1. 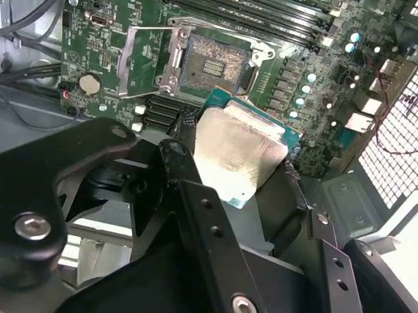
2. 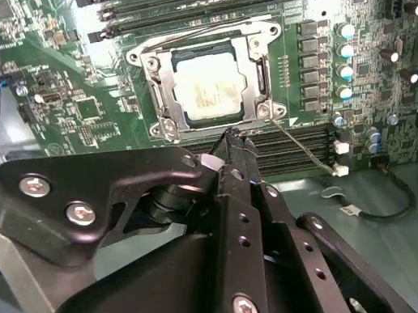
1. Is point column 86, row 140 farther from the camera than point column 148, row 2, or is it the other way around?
point column 86, row 140
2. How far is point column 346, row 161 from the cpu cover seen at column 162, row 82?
approximately 143 millimetres
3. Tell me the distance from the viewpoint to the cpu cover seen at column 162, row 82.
approximately 221 millimetres
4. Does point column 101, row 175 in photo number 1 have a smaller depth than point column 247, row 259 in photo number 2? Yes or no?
no
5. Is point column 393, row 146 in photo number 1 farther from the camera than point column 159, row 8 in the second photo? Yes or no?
yes
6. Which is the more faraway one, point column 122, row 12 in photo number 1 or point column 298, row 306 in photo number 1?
point column 122, row 12 in photo number 1
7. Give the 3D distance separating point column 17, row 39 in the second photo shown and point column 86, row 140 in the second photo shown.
approximately 81 millimetres
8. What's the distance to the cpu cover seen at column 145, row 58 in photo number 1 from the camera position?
approximately 311 millimetres
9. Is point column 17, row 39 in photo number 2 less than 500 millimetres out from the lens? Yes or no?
yes
